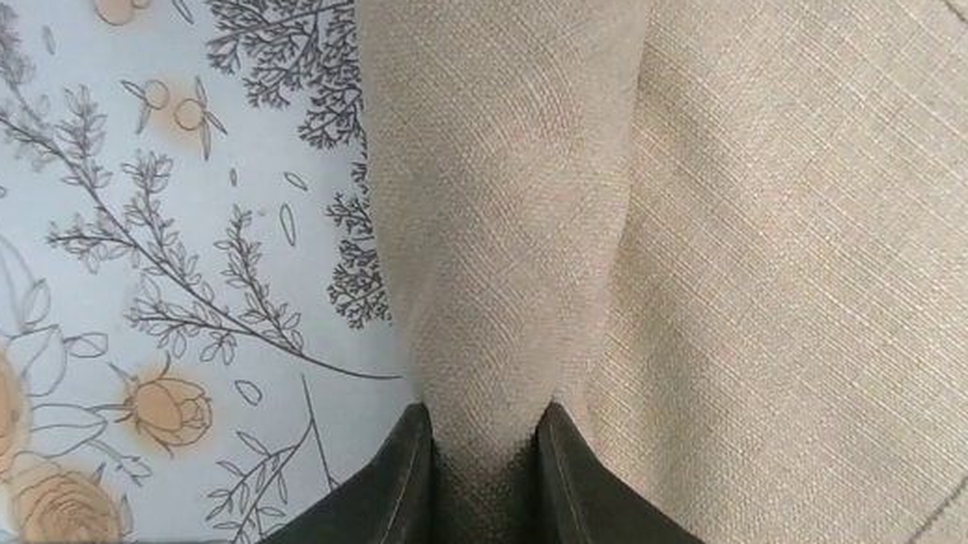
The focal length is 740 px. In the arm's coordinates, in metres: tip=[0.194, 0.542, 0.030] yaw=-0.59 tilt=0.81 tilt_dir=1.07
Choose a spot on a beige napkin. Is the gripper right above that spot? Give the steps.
Beige napkin: at (730, 144)
Spot straight below the gripper: (490, 422)
Error right in the picture ≈ 0.049 m
Error up in the picture ≈ 0.057 m
Picture right, in the arm's axes = (cos(yaw), sin(yaw)) = (cos(-0.59), sin(-0.59)) = (0.831, -0.556)
Picture up, in the arm's axes = (-sin(yaw), cos(yaw)) = (0.556, 0.831)
Move = error right × picture right + error up × picture up = 0.049 × (0.831, -0.556) + 0.057 × (0.556, 0.831) = (0.072, 0.020) m
Target = tip + move = (0.194, 0.542) + (0.072, 0.020) = (0.266, 0.562) m
Distance to move = √(0.072² + 0.020²) = 0.075 m
Lined up (within 0.02 m)? 0.075 ≥ 0.02, so no
